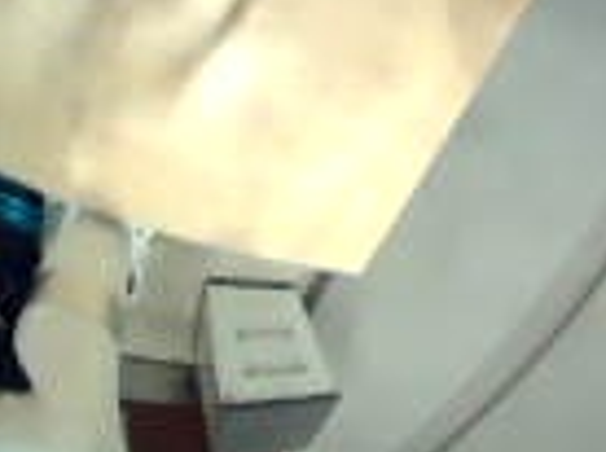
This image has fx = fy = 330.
ok so the surface at 138,24 and the surface at 436,186, which one is further away from the camera in this shot
a: the surface at 138,24
b: the surface at 436,186
b
ok so the surface at 287,357 and the surface at 133,63, which one is further away from the camera in this shot
a: the surface at 287,357
b: the surface at 133,63
a
ok so the surface at 182,252 and the surface at 603,177, which one is further away from the camera in this shot
a: the surface at 182,252
b: the surface at 603,177
a
How far are the surface at 287,357 and the surface at 441,116 from each other?
a: 257.4 in
b: 41.3 in
c: 76.0 in
d: 139.9 in
b
How far away does the surface at 441,116 sit from the point where this was shot?
a: 10.0 in
b: 29.9 in
c: 14.4 in
d: 20.7 in
c
How far is the surface at 133,63 from the surface at 182,252?
a: 20.6 in
b: 43.9 in
c: 9.6 in
b
